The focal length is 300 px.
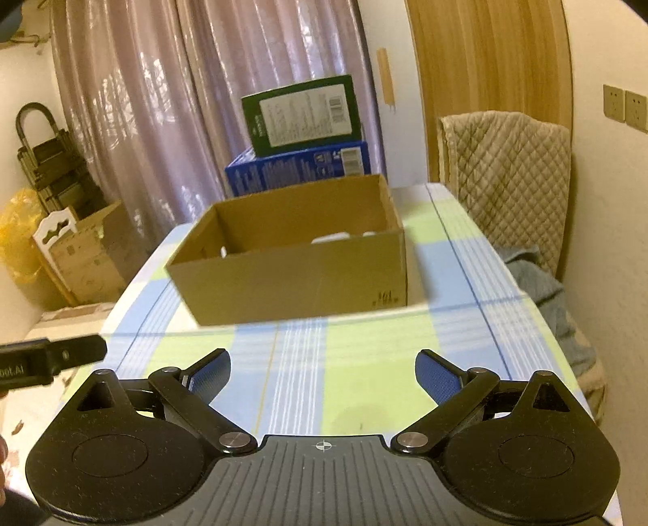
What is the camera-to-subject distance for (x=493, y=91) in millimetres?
581

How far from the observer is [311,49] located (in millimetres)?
1134

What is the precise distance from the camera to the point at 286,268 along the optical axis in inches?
15.33

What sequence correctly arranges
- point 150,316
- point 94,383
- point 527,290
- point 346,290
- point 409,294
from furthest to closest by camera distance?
point 527,290, point 150,316, point 409,294, point 346,290, point 94,383

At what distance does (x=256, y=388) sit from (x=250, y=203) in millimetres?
349

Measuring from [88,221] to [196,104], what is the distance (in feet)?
2.661

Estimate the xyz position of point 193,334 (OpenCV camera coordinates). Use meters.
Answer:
(-0.216, 0.092, 0.468)

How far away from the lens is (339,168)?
538mm

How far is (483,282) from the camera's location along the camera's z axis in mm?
433

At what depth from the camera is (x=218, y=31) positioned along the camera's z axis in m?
1.059

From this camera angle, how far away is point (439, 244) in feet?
1.755

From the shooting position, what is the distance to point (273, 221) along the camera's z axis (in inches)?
22.92

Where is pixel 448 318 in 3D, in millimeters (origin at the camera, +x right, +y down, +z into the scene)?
(174, 54, 396)

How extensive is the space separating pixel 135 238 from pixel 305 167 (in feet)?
3.742

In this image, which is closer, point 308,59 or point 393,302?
point 393,302

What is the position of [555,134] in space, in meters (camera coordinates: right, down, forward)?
(0.628, -0.392, 0.570)

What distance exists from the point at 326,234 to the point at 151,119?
1.472 meters

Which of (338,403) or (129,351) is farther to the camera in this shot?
(129,351)

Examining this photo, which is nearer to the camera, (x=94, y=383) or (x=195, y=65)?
(x=94, y=383)

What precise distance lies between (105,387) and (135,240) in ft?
4.883

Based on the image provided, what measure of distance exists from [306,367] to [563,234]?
2.833ft

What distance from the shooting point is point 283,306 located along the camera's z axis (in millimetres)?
436

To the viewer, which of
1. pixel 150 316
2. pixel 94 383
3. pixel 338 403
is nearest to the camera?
pixel 94 383
